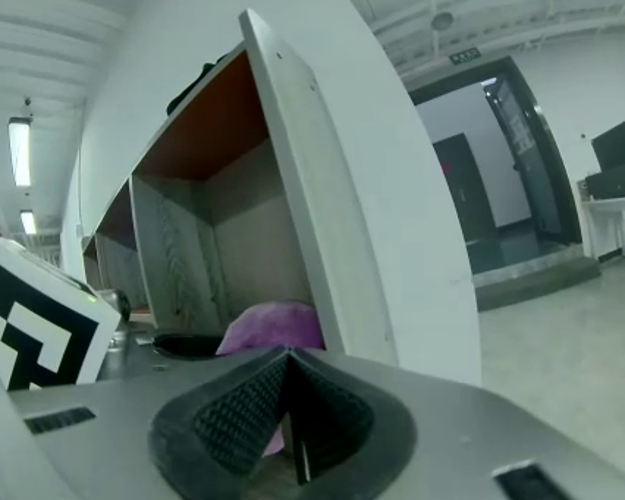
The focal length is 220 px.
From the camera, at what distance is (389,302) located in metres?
0.24

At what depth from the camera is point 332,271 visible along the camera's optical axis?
0.438 feet

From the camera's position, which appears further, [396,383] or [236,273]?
[236,273]

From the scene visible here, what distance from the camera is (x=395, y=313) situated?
0.786ft

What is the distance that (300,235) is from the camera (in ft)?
0.43

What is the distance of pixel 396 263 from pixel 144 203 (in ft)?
1.13

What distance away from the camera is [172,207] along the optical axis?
30.4 centimetres

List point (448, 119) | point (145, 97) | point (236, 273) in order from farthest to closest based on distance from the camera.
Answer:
point (448, 119) > point (145, 97) > point (236, 273)

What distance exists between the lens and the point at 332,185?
0.18 meters

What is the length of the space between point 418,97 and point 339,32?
3.31 meters

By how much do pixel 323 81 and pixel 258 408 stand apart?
33.2cm

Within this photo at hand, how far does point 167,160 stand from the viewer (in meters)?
0.26

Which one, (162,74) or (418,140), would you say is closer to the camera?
(418,140)

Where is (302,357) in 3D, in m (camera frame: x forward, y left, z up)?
(0.097, 0.004, -0.049)

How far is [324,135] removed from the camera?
19.9 cm

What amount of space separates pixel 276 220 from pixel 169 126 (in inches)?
7.10

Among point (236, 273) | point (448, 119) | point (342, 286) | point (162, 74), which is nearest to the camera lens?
point (342, 286)

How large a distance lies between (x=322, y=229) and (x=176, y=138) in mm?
224

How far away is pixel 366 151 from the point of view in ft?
0.77

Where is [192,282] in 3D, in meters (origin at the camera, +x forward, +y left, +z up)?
(0.315, 0.186, -0.053)

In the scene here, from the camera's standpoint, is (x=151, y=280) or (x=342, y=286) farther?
(x=151, y=280)

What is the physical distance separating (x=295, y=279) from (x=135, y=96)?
0.86m

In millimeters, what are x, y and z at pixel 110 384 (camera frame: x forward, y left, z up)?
(51, 66, -48)
